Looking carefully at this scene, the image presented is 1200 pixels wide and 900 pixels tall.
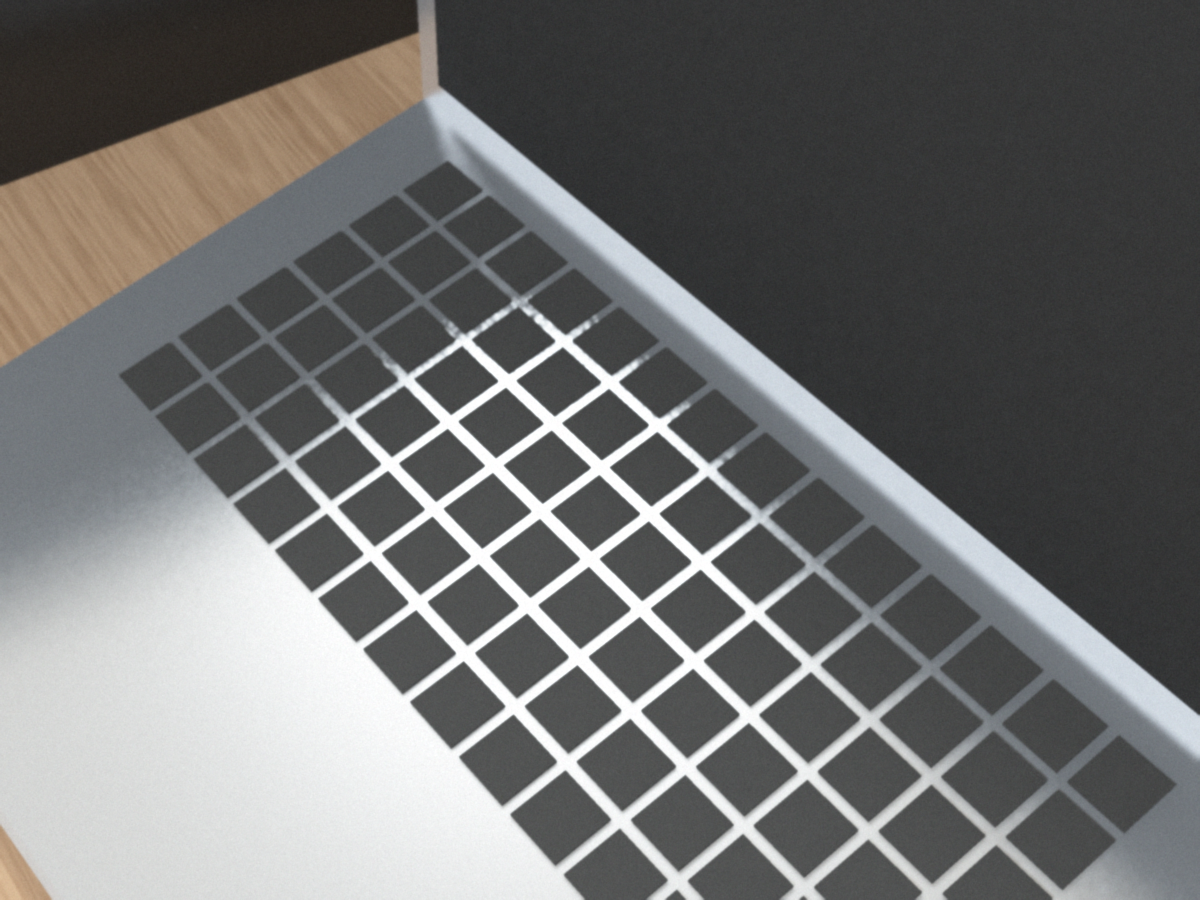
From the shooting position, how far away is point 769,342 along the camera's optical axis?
0.469m

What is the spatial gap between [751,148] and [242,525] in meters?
0.157

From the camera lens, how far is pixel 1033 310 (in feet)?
1.264

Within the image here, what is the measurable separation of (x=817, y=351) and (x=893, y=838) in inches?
4.68

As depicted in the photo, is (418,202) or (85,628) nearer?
(85,628)

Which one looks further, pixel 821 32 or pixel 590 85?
pixel 590 85

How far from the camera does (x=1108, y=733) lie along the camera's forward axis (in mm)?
413

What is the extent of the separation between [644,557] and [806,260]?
80 mm

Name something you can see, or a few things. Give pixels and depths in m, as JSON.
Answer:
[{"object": "laptop", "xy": [644, 481], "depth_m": 0.464}]

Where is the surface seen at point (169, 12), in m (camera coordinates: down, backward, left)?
(-0.127, -0.546, 0.125)

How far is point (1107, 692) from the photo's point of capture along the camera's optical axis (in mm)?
419

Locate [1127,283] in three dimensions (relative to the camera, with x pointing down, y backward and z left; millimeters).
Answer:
(-32, -360, -101)

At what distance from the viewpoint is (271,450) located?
0.483m

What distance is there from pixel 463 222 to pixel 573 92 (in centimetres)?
5.5

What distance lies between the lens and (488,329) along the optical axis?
49.8 cm

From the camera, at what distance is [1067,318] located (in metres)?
0.378

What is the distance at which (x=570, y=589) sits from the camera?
44.8 centimetres

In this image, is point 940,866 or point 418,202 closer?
point 940,866
